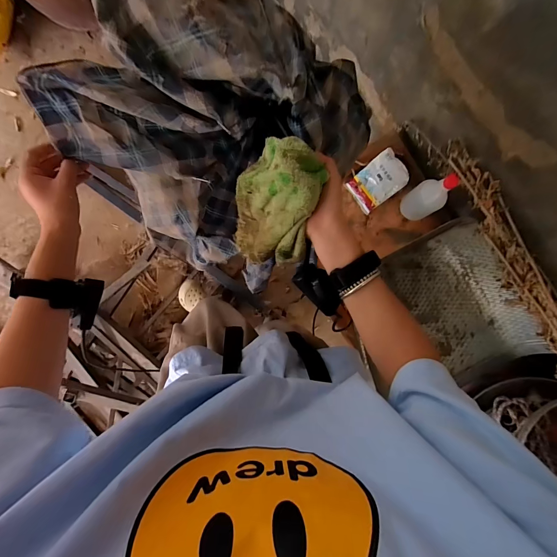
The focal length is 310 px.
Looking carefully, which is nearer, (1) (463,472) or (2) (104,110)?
(1) (463,472)

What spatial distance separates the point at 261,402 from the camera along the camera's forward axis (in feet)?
1.179

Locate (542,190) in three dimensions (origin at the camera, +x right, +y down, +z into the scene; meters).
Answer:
(0.598, -0.199, 0.713)

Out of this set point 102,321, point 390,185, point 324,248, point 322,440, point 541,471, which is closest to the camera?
point 541,471

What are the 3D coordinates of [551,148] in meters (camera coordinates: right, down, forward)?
(0.570, -0.271, 0.656)

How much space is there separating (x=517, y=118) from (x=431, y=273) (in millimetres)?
441

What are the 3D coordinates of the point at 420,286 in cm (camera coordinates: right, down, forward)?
(43.7, 2.6, 96.8)

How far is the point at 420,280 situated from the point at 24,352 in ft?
3.127

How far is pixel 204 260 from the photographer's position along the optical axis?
606 millimetres

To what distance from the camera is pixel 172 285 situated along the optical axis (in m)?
1.355

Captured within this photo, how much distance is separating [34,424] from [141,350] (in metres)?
0.986

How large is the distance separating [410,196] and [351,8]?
0.574 metres

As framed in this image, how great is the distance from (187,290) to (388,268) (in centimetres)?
76.4

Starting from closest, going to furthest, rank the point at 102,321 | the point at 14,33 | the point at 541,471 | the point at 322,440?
the point at 541,471 → the point at 322,440 → the point at 102,321 → the point at 14,33

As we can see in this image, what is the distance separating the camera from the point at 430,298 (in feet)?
3.164

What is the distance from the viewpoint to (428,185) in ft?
2.741

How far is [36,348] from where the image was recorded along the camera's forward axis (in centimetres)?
33.8

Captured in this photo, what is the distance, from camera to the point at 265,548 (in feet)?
0.649

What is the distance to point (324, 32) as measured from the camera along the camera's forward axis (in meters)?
1.071

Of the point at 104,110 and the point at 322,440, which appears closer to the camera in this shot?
the point at 322,440

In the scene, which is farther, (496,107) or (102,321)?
(102,321)

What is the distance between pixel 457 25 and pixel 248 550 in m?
0.960

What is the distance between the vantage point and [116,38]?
33.6cm
